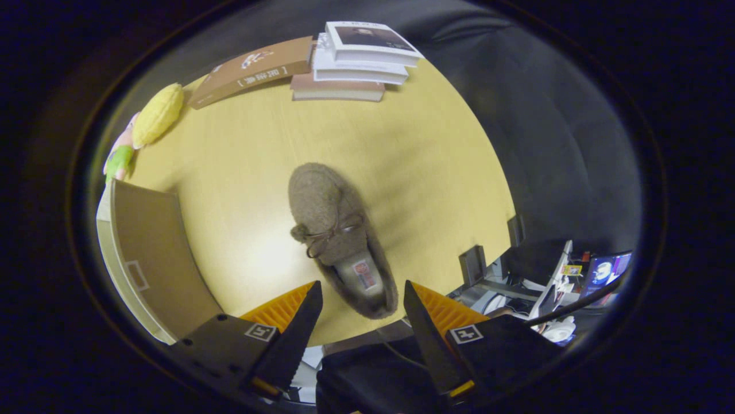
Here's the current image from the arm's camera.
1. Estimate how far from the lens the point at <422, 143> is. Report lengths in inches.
12.3
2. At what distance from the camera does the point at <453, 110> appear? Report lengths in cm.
34.8
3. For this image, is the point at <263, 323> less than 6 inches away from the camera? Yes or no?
yes
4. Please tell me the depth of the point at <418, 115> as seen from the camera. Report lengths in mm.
319
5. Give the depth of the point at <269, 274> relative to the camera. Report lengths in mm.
231
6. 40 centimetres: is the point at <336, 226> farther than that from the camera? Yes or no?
no
